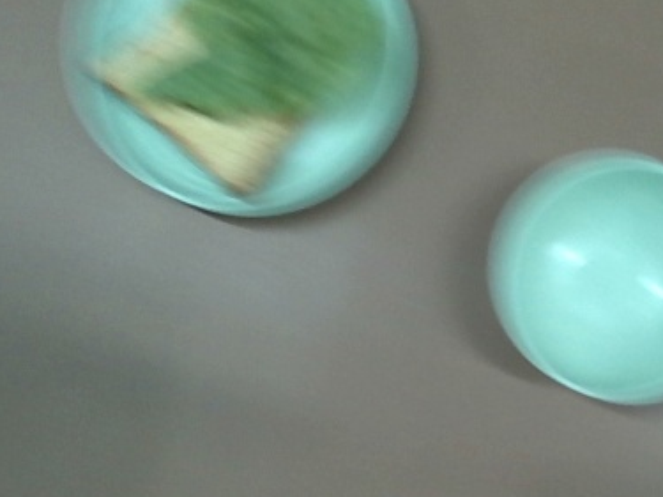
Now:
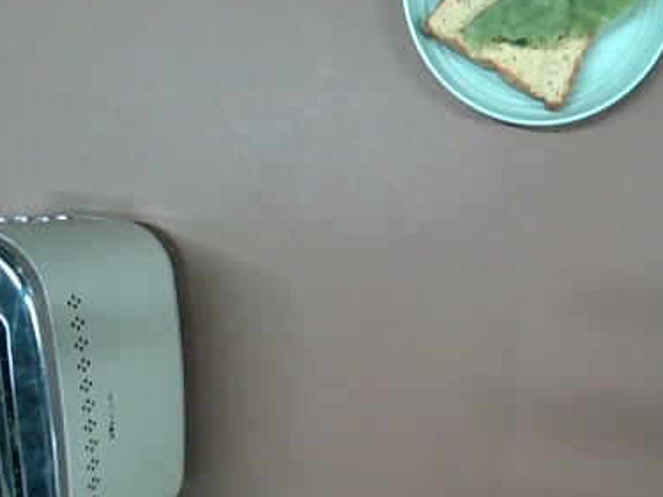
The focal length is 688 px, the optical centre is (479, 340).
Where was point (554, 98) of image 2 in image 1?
[243, 184]
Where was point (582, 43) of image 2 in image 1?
[282, 127]
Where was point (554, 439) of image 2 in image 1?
out of view
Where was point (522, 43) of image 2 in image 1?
[207, 113]
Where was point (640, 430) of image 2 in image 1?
out of view
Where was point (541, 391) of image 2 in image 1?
out of view
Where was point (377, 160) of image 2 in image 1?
[28, 218]
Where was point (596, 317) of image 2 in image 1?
[256, 459]
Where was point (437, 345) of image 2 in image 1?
[50, 460]
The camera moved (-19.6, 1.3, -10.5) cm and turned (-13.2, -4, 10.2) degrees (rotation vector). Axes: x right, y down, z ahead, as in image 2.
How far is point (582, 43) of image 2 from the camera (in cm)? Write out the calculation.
Match in image 1: (282, 127)
Lens distortion: small
Without the rotation = (282, 127) rotated by (13.2, 4, -10.2) degrees = (264, -17)
Shift in x = 264 - 582 = -318 px
Pixels from centre = 264 - 479 = -215 px
Depth = (focal length * move right - pixels from centre * move ahead) / shift = (688 * (-19.6) - (-215) * (-10.5)) / (-318) = (-13484.8 - 2257.5) / (-318) = -15742.3 / (-318) = 49.5 cm
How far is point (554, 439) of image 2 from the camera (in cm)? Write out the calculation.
Match in image 1: out of view, so can't triangulate
Depth by eye ~ 56.9 cm
